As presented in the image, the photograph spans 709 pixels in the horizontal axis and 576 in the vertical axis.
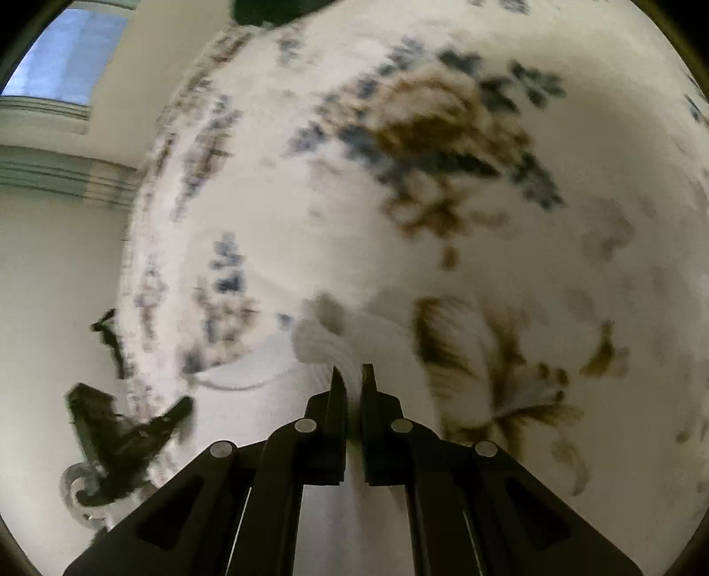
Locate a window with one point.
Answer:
[67,58]

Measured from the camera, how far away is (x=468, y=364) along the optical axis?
108 millimetres

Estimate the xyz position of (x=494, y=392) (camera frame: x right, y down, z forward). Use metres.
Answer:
(0.061, 0.039, 0.101)

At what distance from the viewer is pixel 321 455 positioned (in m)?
0.067

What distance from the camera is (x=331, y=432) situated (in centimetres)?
7.6

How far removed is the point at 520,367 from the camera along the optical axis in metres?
0.098

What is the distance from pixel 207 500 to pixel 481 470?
0.065 m

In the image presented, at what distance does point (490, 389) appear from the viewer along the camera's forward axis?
0.102 metres

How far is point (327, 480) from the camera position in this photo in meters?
0.064

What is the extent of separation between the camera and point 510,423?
0.095 meters

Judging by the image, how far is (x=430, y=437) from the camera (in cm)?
6.6

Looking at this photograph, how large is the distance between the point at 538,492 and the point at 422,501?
0.100ft

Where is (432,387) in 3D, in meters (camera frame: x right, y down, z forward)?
(0.036, 0.038, 0.113)

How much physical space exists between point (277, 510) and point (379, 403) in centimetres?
5.2
